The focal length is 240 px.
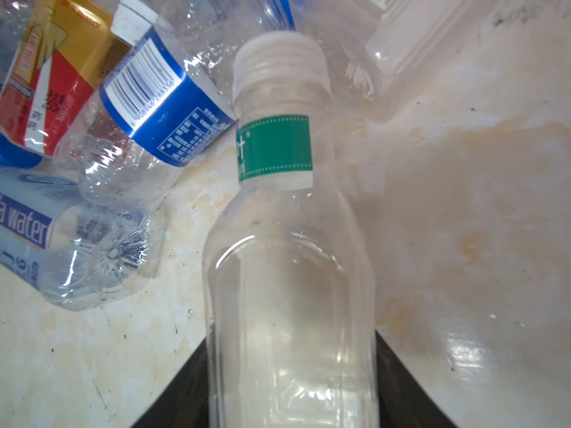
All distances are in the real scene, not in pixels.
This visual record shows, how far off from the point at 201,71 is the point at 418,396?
0.138 meters

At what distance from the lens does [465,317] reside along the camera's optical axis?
11.6cm

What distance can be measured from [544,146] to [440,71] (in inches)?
2.24

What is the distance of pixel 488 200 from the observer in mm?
112

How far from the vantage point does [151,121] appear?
117 mm

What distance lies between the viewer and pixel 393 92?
12.6 centimetres

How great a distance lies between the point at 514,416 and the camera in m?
0.110

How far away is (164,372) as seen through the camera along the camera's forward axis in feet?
0.587

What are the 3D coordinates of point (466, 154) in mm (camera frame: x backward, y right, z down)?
(-115, 89, -28)

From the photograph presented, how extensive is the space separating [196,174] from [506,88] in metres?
0.181

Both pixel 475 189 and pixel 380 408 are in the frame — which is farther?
pixel 475 189

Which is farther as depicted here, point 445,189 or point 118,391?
point 118,391

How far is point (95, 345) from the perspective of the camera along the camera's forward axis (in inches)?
8.01

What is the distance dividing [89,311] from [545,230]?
30.3cm

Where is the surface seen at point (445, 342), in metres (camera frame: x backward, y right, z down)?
(-0.119, 0.079, 0.059)

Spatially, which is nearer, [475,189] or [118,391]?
[475,189]

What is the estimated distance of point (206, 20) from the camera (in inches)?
4.52

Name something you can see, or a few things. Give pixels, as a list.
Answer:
- green-banded bottle [289, 259]
